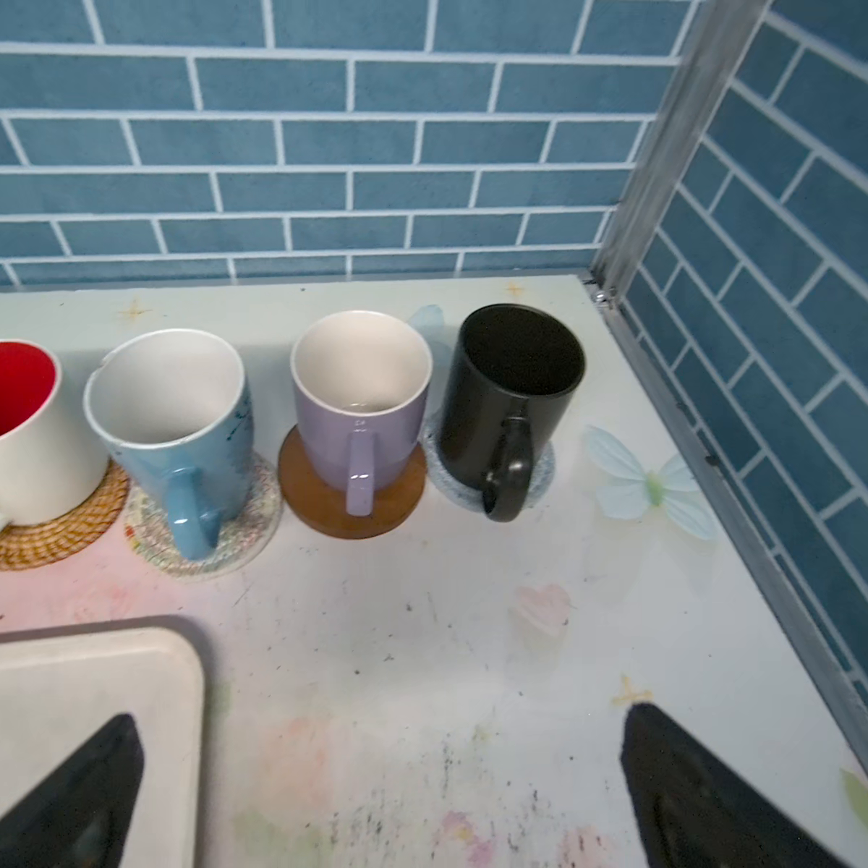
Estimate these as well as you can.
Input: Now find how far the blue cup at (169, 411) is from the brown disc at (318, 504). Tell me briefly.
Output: The brown disc at (318, 504) and the blue cup at (169, 411) are 0.115 metres apart.
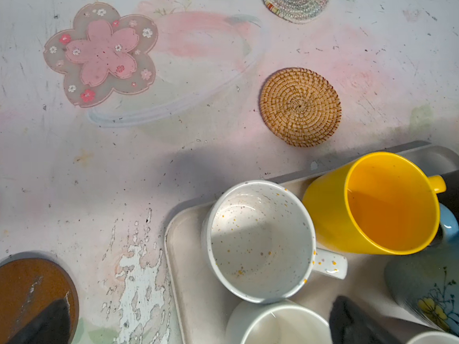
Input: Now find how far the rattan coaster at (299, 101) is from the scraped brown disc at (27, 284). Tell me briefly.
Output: The scraped brown disc at (27, 284) and the rattan coaster at (299, 101) are 0.371 metres apart.
